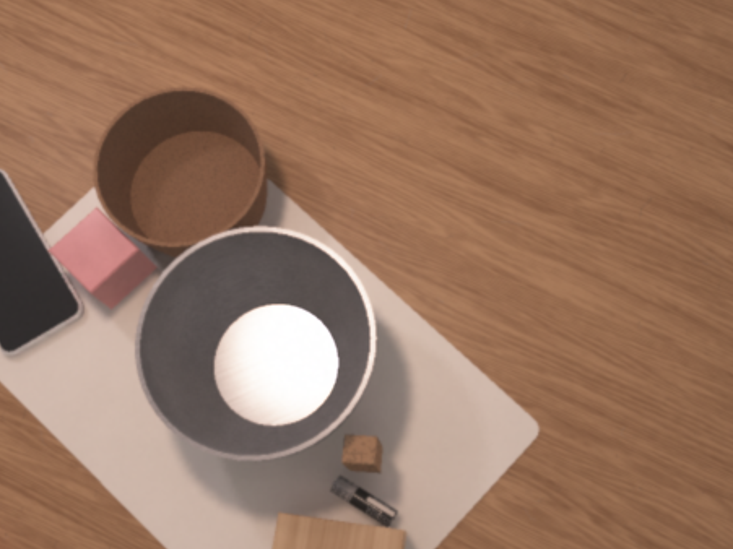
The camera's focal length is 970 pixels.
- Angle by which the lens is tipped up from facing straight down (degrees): 18
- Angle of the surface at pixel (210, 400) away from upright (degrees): 35
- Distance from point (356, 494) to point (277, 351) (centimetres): 12.4
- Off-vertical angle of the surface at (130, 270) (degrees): 1
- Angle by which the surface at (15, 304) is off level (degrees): 0
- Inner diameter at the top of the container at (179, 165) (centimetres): 11.8
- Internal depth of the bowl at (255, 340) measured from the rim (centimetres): 7.9
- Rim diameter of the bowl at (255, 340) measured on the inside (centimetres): 15.4
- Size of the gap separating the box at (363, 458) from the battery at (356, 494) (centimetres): 0.6
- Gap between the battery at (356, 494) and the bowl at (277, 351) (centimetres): 3.8
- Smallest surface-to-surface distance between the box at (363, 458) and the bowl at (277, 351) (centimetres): 0.6
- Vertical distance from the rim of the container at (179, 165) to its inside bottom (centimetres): 5.3
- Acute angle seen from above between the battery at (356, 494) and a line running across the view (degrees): 33
